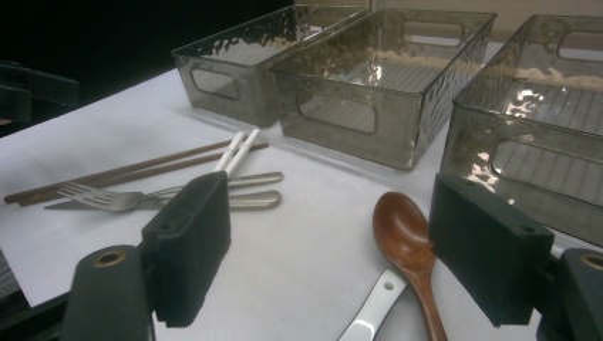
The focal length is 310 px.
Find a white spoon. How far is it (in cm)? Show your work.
Pixel: (369, 316)
Edges: (363, 304), (384, 318)
Apparent span = sqrt((384 - 363)^2 + (318 - 304)^2) = 25 px
True span ≈ 1.3 cm
Distance from the camera = focal length * true span / apparent span = 310 * 1.3 / 25 = 16.1 cm
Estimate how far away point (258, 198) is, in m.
0.269
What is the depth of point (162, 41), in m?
0.613
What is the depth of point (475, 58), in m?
0.354
